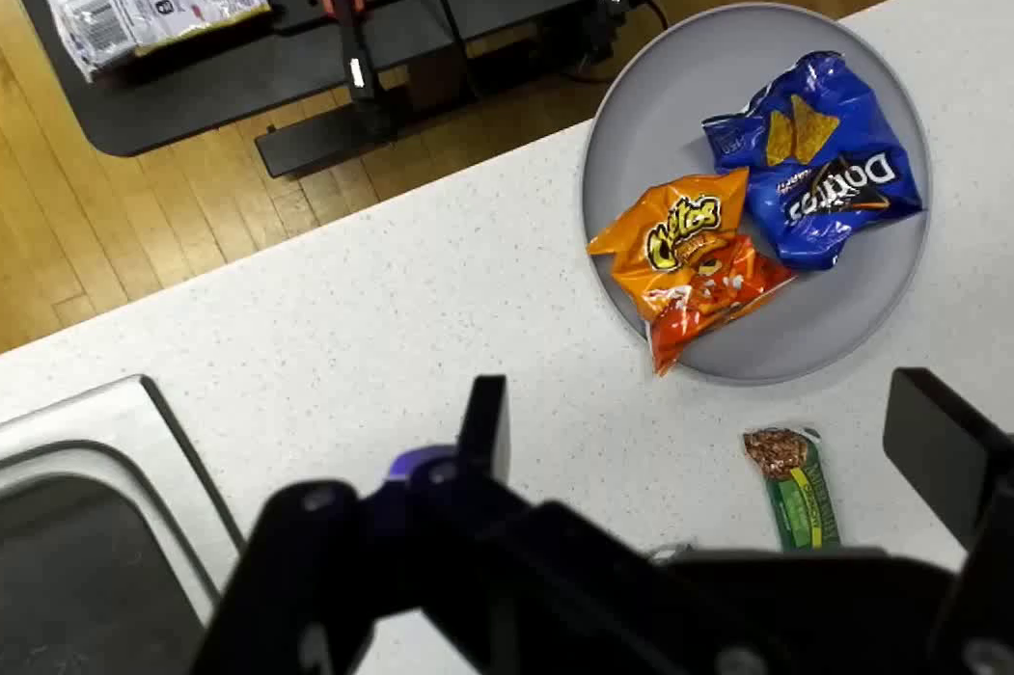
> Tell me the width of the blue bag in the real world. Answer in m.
roughly 0.114 m
